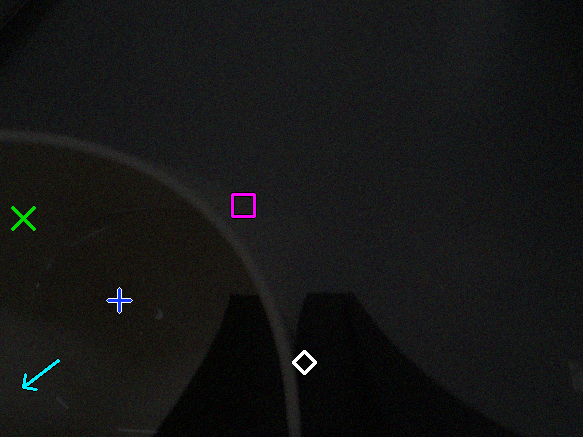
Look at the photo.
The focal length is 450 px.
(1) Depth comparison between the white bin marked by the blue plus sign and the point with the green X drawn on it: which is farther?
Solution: The white bin marked by the blue plus sign.
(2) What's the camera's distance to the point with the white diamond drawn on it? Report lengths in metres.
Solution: 0.090 m.
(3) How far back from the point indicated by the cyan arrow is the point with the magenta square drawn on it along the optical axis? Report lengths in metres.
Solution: 1.171 m.
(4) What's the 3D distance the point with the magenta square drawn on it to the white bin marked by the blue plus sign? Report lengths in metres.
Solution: 1.156 m.
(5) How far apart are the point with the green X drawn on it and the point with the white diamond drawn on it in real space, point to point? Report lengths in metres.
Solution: 0.112 m.
